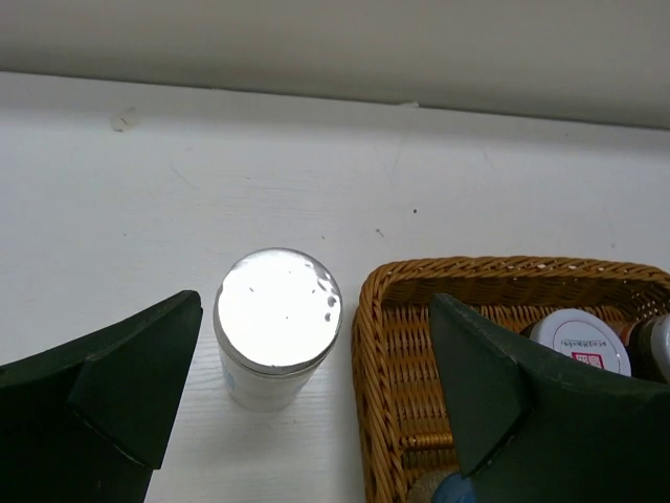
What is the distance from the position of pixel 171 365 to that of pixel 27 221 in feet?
0.942

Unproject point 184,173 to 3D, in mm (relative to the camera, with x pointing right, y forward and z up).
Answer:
(-131, 376, 75)

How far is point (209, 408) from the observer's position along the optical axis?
0.293 m

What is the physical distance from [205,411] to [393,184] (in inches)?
10.59

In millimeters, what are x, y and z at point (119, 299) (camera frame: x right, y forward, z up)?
(-159, 314, -34)

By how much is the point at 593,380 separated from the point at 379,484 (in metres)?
0.202

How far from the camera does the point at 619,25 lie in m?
0.418

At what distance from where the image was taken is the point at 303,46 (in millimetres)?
412

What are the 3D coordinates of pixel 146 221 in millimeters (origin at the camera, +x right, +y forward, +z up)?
(-154, 348, 29)

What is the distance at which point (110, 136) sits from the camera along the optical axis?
0.378 m

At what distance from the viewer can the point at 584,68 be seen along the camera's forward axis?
1.516ft

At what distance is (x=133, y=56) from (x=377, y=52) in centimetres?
24.6

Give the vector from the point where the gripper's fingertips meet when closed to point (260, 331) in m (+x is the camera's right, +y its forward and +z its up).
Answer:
(-0.023, 0.026, -0.016)

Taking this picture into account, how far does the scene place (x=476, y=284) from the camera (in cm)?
33.4

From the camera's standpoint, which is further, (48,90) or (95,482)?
(48,90)

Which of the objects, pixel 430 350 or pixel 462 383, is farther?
pixel 430 350

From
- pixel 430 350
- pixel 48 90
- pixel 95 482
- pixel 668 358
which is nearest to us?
pixel 95 482

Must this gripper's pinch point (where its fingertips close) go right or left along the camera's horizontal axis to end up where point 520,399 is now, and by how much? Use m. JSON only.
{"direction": "right", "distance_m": 0.042}

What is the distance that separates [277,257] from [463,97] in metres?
0.396

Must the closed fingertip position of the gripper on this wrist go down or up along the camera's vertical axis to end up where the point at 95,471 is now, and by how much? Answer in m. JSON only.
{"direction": "down", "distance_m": 0.029}

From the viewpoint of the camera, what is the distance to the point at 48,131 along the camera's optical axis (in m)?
0.369

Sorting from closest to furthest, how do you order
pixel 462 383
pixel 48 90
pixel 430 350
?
1. pixel 462 383
2. pixel 430 350
3. pixel 48 90

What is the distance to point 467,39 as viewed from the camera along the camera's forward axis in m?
0.418

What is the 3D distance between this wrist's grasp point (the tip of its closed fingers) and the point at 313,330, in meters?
0.034

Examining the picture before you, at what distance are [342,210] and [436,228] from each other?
0.094 m

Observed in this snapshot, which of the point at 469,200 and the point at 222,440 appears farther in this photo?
the point at 469,200

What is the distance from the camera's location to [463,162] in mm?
450
